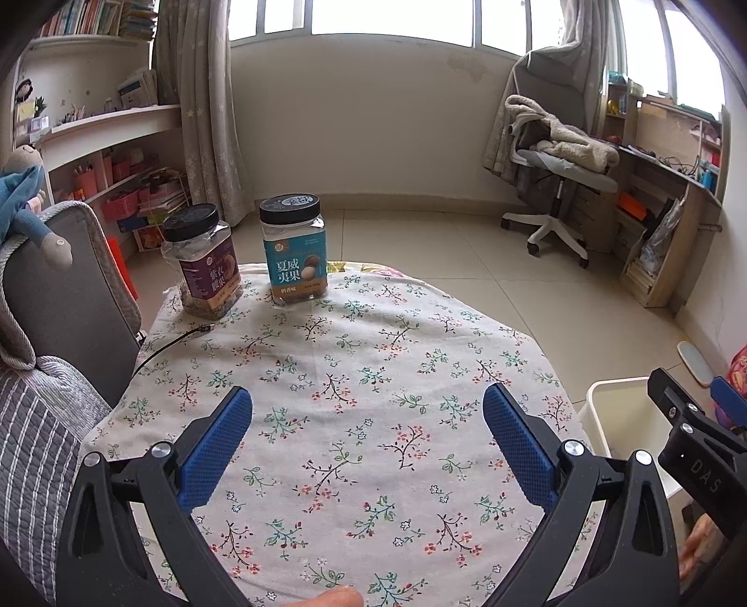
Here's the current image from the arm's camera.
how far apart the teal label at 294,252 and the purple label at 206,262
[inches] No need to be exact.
They're about 5 in apart.

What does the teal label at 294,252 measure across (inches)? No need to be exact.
About 4 in across.

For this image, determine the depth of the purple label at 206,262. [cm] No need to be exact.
Depth: 37 cm.

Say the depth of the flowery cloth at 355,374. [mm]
360 mm, roughly.

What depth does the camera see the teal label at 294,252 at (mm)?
411 mm, roughly.

